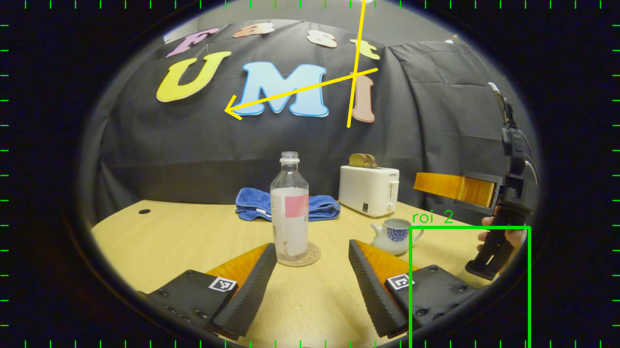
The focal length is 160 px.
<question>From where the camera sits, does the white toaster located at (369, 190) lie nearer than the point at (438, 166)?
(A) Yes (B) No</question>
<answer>A</answer>
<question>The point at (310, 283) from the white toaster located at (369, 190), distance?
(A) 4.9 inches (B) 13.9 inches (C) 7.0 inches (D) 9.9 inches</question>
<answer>B</answer>
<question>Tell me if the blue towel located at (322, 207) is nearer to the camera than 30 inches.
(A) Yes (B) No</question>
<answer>A</answer>
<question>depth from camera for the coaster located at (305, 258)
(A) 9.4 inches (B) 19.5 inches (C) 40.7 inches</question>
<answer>A</answer>
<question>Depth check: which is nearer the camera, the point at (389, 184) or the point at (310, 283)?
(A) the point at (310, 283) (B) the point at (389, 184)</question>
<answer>A</answer>
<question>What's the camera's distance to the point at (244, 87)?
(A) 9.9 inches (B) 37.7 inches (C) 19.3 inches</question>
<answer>C</answer>
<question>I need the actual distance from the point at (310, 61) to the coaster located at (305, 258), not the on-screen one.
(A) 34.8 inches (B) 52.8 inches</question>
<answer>A</answer>
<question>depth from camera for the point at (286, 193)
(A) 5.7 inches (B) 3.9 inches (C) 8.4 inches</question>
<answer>C</answer>
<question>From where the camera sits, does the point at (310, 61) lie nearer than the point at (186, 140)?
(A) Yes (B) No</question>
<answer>B</answer>
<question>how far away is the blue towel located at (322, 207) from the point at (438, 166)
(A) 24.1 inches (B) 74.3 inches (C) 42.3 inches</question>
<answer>A</answer>
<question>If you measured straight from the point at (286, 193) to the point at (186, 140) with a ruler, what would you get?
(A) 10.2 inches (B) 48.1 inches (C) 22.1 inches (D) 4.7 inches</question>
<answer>C</answer>
